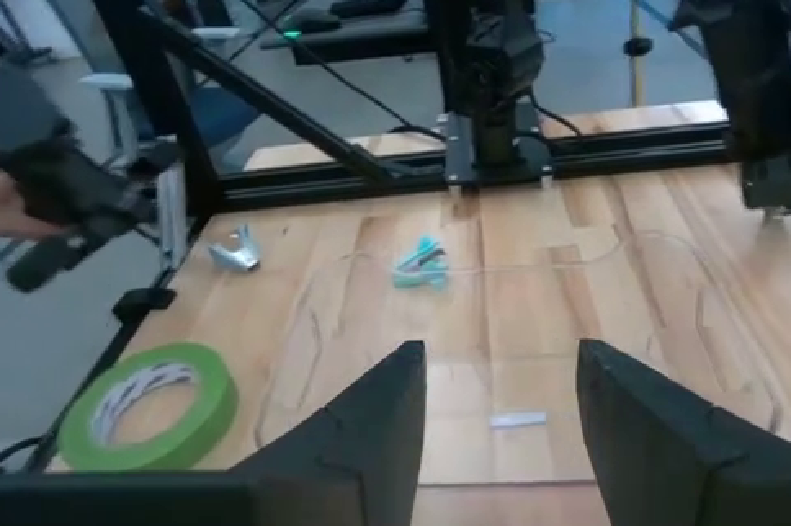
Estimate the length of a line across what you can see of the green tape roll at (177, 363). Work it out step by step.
Actual size ≈ 12.7 cm
Edge pixels: (70, 410), (236, 404)
Apparent size = sqrt((236 - 70)^2 + (410 - 404)^2) = 166 px
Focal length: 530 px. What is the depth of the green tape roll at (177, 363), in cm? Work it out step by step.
Distance from the camera = focal length * actual size / apparent size = 530 * 12.7 / 166 = 40.5 cm
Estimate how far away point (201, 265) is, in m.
0.581
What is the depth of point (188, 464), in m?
0.377
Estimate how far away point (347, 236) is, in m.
0.592
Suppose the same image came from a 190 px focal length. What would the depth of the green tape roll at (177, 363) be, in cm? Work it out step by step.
Distance from the camera = focal length * actual size / apparent size = 190 * 12.7 / 166 = 14.5 cm
